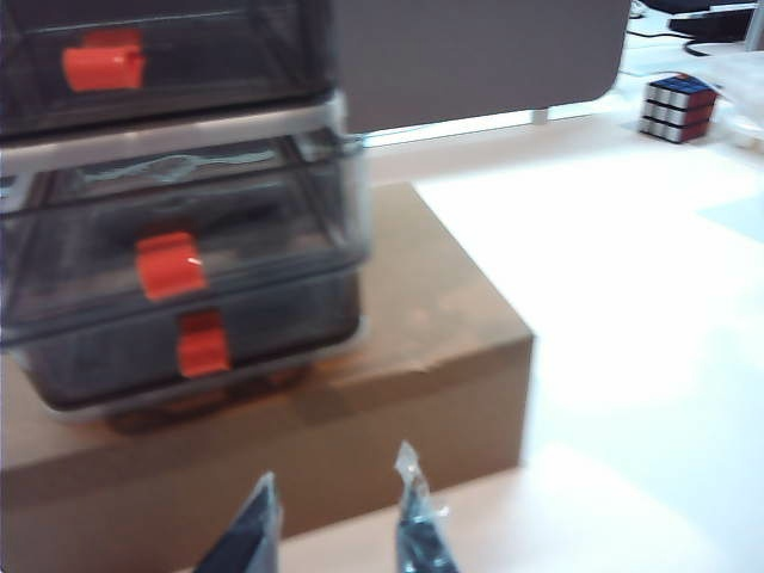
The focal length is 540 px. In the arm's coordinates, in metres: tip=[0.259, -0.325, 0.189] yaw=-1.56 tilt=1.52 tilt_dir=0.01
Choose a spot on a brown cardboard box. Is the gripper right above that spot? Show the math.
Brown cardboard box: pixel (394, 395)
Spot straight below the gripper: below the picture
Error right in the picture ≈ 0.006 m
Error up in the picture ≈ 0.121 m
Picture right, in the arm's axes = (cos(yaw), sin(yaw)) = (cos(-1.56), sin(-1.56)) = (0.011, -1.000)
Picture up, in the arm's axes = (-sin(yaw), cos(yaw)) = (1.000, 0.011)
Move = error right × picture right + error up × picture up = 0.006 × (0.011, -1.000) + 0.121 × (1.000, 0.011) = (0.121, -0.005) m
Goal = tip + move = (0.259, -0.325) + (0.121, -0.005) = (0.380, -0.330) m
Length of the move = √(0.121² + (-0.005)²) = 0.121 m
Lined up (within 0.02 m)? 0.121 ≥ 0.02, so no
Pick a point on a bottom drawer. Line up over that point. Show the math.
Bottom drawer: pixel (204, 344)
Spot straight below the gripper: below the picture
Error right in the picture ≈ -0.063 m
Error up in the picture ≈ 0.099 m
Picture right, in the arm's axes = (cos(yaw), sin(yaw)) = (cos(-1.56), sin(-1.56)) = (0.011, -1.000)
Picture up, in the arm's axes = (-sin(yaw), cos(yaw)) = (1.000, 0.011)
Move = error right × picture right + error up × picture up = -0.063 × (0.011, -1.000) + 0.099 × (1.000, 0.011) = (0.098, 0.064) m
Goal = tip + move = (0.259, -0.325) + (0.098, 0.064) = (0.357, -0.261) m
Length of the move = √(0.098² + 0.064²) = 0.117 m
Lined up to begin with (within 0.02 m)? 0.117 ≥ 0.02, so no
